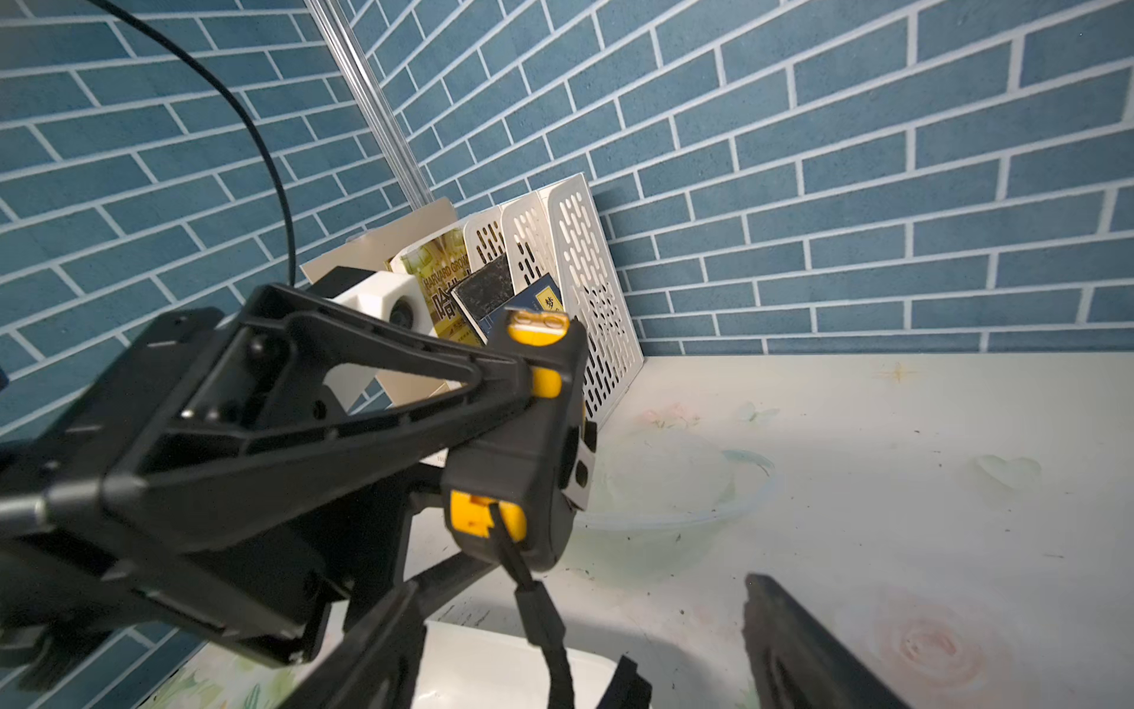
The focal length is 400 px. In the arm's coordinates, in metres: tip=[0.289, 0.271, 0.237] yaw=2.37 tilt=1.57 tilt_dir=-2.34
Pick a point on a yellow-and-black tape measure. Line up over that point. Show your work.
Yellow-and-black tape measure: at (522, 442)
Where the gripper would land: below the picture
Error right in the picture ≈ -0.007 m
Error up in the picture ≈ 0.029 m
Picture right, in the arm's axes = (cos(yaw), sin(yaw)) = (cos(2.37), sin(2.37)) = (-0.717, 0.697)
Picture up, in the arm's axes = (-sin(yaw), cos(yaw)) = (-0.697, -0.717)
Move = error right · picture right + error up · picture up = -0.007 · (-0.717, 0.697) + 0.029 · (-0.697, -0.717) = (-0.015, -0.026) m
Goal = tip + move = (0.289, 0.271) + (-0.015, -0.026) = (0.274, 0.245) m
Length of the move = √((-0.015)² + (-0.026)²) = 0.030 m
Lined up already (within 0.02 m)? 0.030 ≥ 0.02, so no
